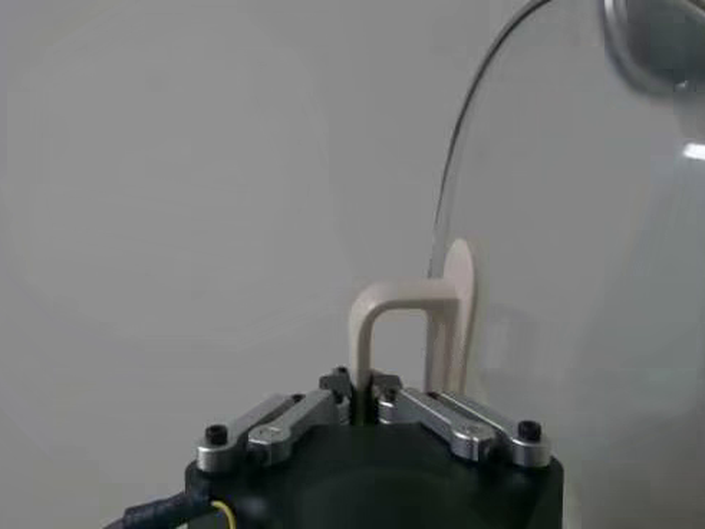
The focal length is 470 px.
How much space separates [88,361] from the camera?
73.9 centimetres

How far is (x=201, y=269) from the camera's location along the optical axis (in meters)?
0.667

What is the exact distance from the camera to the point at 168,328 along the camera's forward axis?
70.2cm

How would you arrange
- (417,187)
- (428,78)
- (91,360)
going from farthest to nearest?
(91,360)
(417,187)
(428,78)

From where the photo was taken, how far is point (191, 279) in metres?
0.674

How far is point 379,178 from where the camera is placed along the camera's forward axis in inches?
23.42

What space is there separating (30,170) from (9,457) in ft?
1.782

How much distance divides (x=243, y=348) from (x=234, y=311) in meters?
0.060

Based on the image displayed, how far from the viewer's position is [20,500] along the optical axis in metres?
0.855

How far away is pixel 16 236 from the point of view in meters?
0.691

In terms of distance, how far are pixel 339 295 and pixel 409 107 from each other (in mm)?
259

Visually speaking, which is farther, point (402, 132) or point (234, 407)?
point (234, 407)

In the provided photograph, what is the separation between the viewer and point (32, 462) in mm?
820

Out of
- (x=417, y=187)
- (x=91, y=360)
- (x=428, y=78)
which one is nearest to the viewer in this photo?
(x=428, y=78)

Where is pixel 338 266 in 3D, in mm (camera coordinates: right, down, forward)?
(-20, 3, 637)

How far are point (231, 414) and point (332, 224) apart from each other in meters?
0.351

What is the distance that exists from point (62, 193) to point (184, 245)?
0.643ft

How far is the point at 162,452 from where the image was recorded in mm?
775

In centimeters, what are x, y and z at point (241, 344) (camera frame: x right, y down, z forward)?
(-16.5, 11.8, 69.4)

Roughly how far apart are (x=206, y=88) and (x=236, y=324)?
0.325 m

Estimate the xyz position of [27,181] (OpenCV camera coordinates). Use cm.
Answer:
(-47.3, -12.0, 66.3)

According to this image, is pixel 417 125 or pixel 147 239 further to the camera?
pixel 147 239

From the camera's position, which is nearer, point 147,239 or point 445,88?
point 445,88
